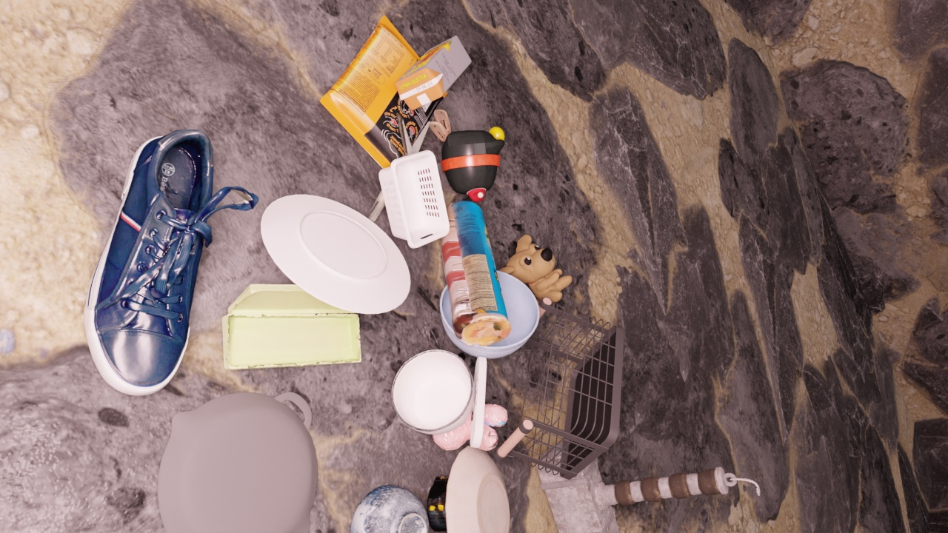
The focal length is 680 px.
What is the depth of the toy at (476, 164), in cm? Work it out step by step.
Edge pixels: (475, 130), (475, 202)
Actual size ~ 11.7 cm
Size in the image = 202 - 130 = 72 px
Distance from the camera = focal length * actual size / size in the image = 680 * 11.7 / 72 = 110.5 cm
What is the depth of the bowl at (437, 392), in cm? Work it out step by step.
Edge pixels: (433, 349), (433, 434)
Actual size ~ 11.9 cm
Size in the image = 434 - 349 = 85 px
Distance from the camera = focal length * actual size / size in the image = 680 * 11.9 / 85 = 95.2 cm
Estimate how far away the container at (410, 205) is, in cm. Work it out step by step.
Edge pixels: (403, 156), (426, 244)
Actual size ~ 13.2 cm
Size in the image = sqrt((426 - 403)**2 + (244 - 156)**2) = 91 px
Distance from the camera = focal length * actual size / size in the image = 680 * 13.2 / 91 = 98.6 cm
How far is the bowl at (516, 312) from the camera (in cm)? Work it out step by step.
Edge pixels: (440, 315), (540, 315)
Actual size ~ 15.3 cm
Size in the image = 540 - 440 = 100 px
Distance from the camera = focal length * actual size / size in the image = 680 * 15.3 / 100 = 104.0 cm
